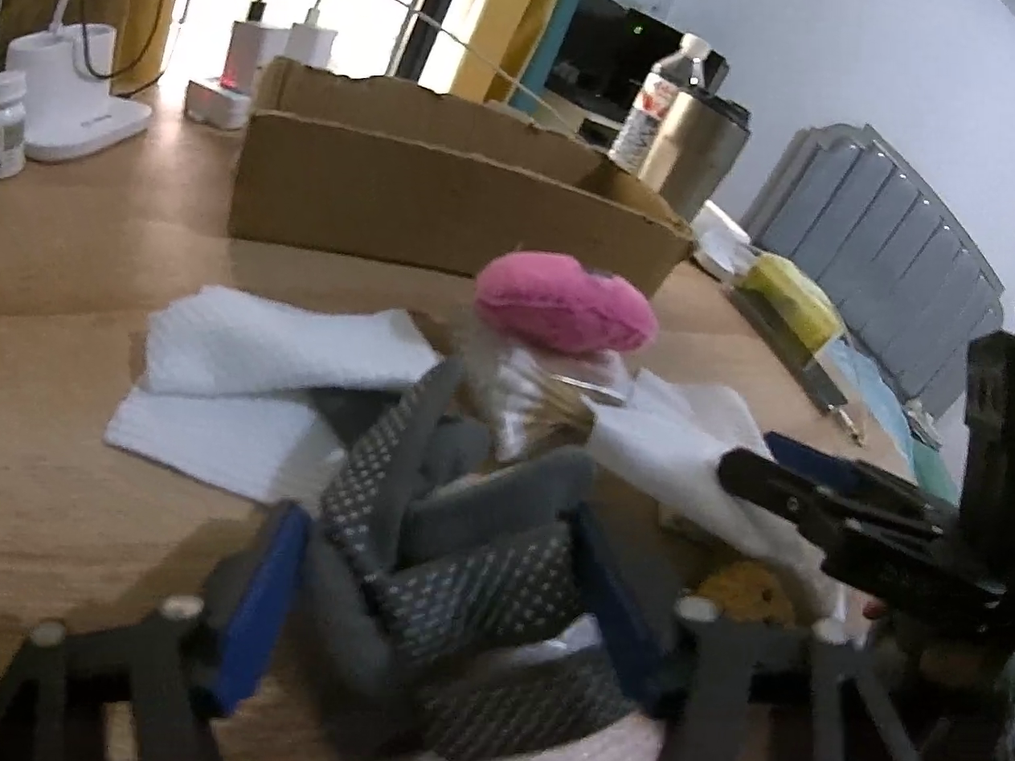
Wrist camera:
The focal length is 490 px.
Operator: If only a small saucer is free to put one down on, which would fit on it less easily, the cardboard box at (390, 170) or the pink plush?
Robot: the cardboard box
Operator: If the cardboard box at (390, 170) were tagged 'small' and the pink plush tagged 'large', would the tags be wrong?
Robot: yes
